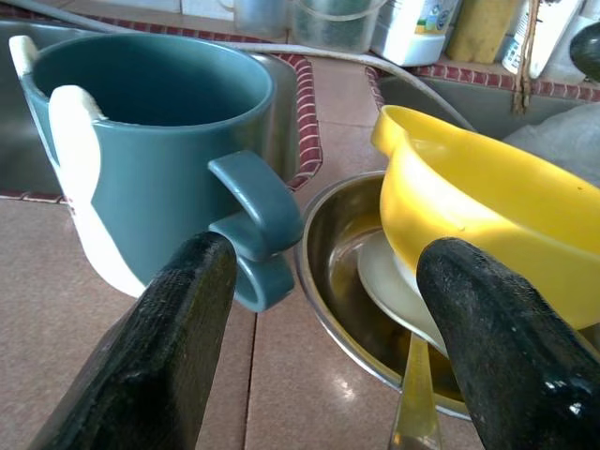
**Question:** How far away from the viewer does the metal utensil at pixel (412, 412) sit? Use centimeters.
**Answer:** 11.7 centimeters

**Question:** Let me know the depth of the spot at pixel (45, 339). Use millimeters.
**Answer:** 150 millimeters

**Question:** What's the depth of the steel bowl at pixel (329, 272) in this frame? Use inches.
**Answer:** 7.2 inches

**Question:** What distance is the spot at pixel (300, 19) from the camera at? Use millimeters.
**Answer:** 427 millimeters

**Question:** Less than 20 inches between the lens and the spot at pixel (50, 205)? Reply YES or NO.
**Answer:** YES

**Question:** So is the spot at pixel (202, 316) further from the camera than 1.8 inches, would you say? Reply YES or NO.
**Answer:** YES

